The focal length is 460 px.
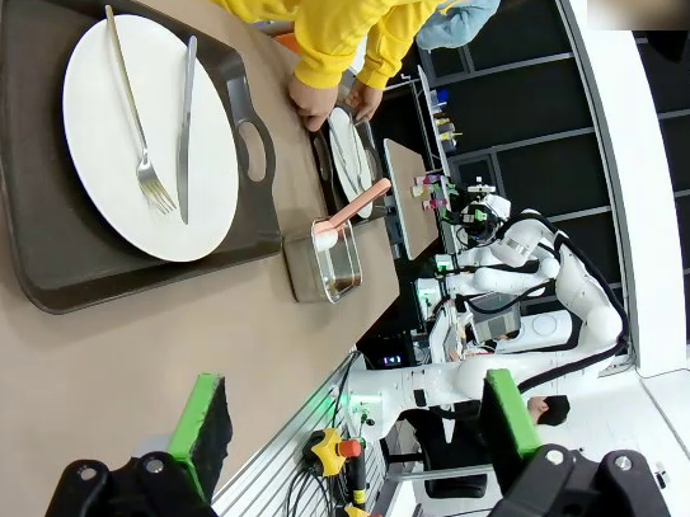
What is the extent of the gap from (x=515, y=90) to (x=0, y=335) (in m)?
5.142

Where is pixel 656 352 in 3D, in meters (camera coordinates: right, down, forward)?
(3.333, 1.016, 4.108)

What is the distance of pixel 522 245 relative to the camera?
1.273 m

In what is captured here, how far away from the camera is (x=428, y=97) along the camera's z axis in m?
4.788

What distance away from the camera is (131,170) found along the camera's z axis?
380 mm

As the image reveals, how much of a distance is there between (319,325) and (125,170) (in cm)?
43.0

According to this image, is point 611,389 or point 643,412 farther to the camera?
point 611,389

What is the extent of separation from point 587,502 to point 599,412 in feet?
15.035

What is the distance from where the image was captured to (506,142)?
15.462 ft

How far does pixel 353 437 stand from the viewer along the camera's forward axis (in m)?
1.110

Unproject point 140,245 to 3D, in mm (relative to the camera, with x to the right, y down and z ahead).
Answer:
(-172, -10, 364)

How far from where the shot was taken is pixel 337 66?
0.704 metres

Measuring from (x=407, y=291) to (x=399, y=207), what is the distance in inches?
15.25

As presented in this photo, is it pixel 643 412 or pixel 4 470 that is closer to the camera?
pixel 4 470

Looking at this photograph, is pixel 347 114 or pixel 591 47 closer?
pixel 347 114

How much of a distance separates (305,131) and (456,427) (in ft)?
6.621

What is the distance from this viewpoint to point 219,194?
0.499 m

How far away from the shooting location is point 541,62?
438.1cm

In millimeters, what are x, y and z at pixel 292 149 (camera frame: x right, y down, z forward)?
(-88, -184, 764)

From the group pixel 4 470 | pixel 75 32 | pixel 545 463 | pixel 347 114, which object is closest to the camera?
pixel 545 463

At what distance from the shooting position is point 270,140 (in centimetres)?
60.0

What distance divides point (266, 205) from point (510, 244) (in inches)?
35.66

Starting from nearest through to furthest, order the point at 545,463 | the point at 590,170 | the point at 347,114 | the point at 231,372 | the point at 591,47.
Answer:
the point at 545,463 → the point at 231,372 → the point at 347,114 → the point at 591,47 → the point at 590,170
